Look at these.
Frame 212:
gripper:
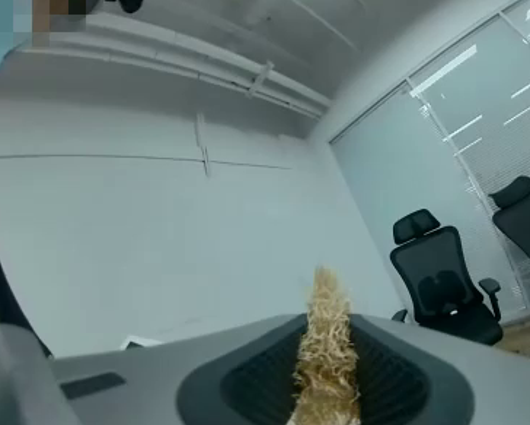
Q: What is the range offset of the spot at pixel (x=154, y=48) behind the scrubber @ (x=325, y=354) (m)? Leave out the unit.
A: 1.26
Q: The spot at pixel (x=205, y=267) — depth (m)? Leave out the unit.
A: 1.42
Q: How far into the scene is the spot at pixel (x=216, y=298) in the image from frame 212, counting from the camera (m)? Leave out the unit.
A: 1.36
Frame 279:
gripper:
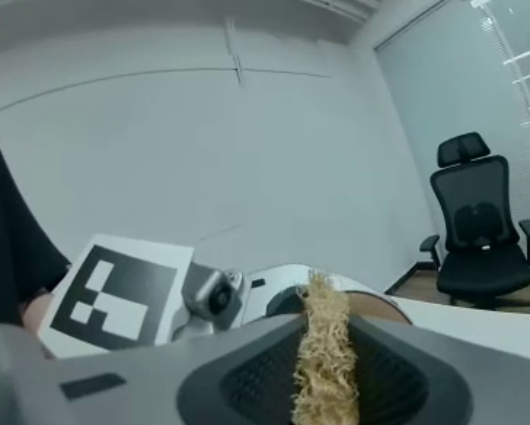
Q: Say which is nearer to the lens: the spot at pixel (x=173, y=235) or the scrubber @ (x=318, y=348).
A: scrubber @ (x=318, y=348)
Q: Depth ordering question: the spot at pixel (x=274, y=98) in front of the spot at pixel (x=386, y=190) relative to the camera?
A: yes
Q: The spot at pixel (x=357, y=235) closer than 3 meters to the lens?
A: yes
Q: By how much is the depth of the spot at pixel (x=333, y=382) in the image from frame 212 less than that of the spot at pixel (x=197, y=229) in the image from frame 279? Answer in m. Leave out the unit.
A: 1.22
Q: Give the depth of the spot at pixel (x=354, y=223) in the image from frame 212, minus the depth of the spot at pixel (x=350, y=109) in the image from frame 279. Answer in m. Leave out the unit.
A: 0.34
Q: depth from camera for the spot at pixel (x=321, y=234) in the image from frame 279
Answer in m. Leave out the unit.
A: 1.55
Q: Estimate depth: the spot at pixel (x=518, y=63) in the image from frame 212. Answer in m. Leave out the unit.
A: 0.74
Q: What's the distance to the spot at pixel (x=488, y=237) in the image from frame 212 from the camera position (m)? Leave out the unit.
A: 1.13
